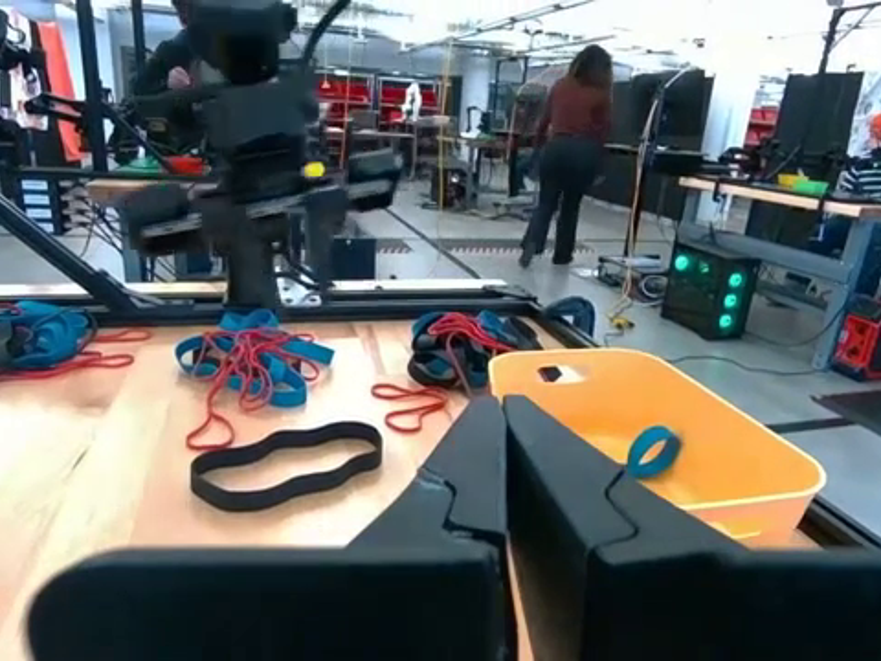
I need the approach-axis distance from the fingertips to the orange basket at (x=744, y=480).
23 centimetres more.
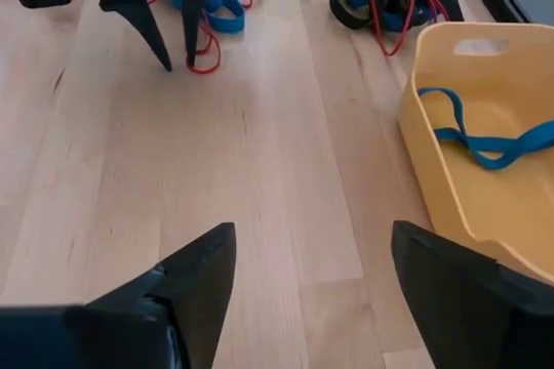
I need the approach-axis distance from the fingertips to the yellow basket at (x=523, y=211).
15 centimetres more.
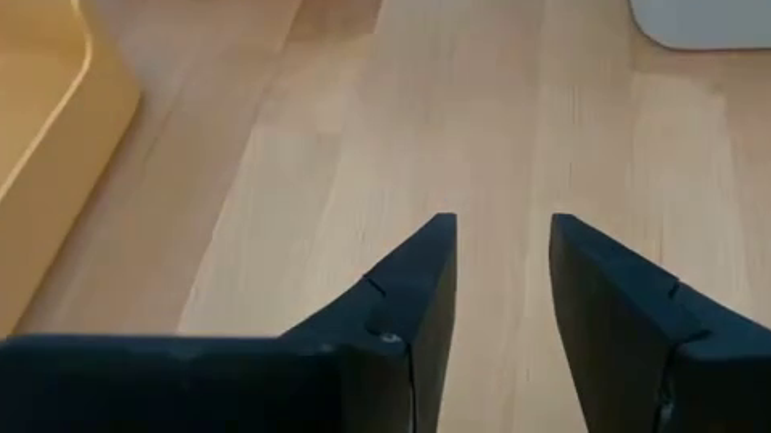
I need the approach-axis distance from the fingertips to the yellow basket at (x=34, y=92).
16 centimetres more.
